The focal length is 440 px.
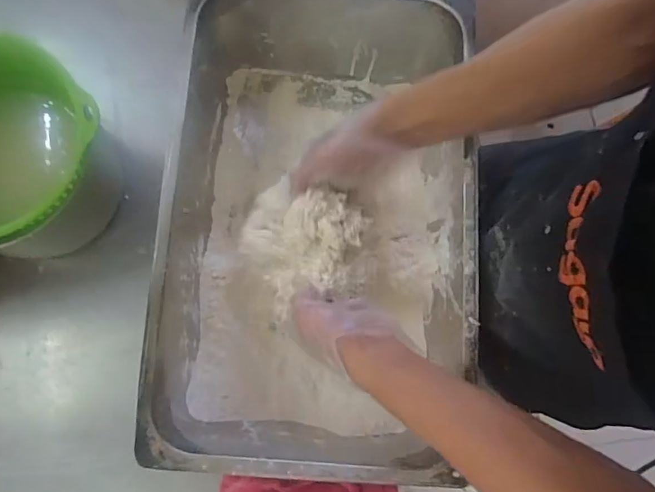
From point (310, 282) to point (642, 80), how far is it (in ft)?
1.102

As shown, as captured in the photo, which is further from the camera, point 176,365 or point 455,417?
point 176,365

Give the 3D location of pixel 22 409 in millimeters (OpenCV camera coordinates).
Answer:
(-402, 215, 554)

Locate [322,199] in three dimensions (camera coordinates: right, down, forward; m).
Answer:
(-0.006, -0.049, 0.472)

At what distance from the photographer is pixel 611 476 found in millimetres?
328

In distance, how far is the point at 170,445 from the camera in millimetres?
411

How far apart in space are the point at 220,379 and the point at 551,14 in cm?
51.5

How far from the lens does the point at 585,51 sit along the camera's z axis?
39.1cm

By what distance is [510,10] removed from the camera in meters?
1.271

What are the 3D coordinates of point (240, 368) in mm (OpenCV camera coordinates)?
(-113, 158, 564)

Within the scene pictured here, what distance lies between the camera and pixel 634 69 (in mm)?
383

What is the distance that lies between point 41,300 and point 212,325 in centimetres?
25.8

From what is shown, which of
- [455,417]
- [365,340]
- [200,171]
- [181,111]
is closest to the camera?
[455,417]

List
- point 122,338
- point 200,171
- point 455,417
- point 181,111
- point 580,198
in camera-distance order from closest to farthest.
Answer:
point 580,198 < point 455,417 < point 181,111 < point 200,171 < point 122,338

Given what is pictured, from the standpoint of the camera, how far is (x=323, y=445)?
0.472 m

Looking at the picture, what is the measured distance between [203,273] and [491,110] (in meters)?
0.379

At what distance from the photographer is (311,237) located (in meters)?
0.470

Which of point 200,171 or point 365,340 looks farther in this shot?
point 200,171

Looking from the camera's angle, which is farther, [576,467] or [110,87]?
[110,87]

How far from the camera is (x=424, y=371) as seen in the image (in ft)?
1.299

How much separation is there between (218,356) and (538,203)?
1.324 feet

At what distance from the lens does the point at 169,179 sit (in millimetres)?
467

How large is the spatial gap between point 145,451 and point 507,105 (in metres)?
0.475
